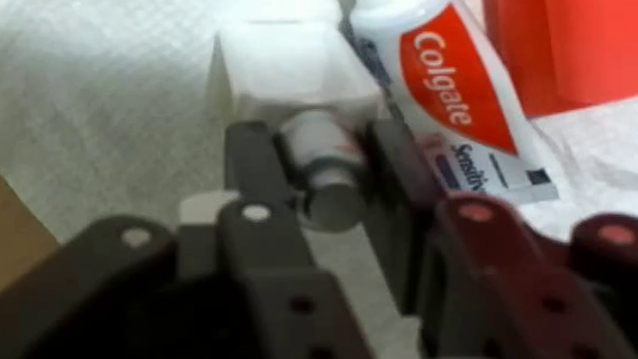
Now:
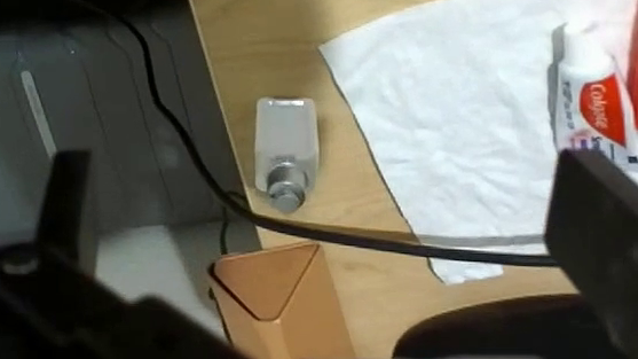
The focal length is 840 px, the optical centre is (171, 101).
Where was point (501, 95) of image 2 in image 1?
hidden
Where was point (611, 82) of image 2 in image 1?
[450, 24]
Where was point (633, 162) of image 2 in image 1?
[541, 181]
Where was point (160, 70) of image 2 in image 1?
out of view
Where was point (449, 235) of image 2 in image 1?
out of view
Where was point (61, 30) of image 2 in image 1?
out of view
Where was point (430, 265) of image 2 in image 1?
out of view
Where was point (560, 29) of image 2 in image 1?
out of view
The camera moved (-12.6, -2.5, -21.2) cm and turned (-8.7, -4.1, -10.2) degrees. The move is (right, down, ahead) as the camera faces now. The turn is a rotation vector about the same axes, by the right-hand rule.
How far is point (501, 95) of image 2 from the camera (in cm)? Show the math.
In image 1: hidden, so can't triangulate
Estimated depth ≈ 43.4 cm
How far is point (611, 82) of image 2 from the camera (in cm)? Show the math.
In image 1: (450, 24)
Lens distortion: small
With the camera's turn undone = (450, 24) rotated by (8.7, 4.1, 10.2) degrees = (547, -51)
Disparity in y = -51 - 82 = -133 px
Pixels from centre = -51 - 101 = -152 px
Depth = (focal length · move down - pixels from centre · move ahead) / disparity = (840 · (-2.5) - (-152) · (-21.2)) / (-133) = (-2100 - 3222.4) / (-133) = -5322.4 / (-133) = 40.0 cm
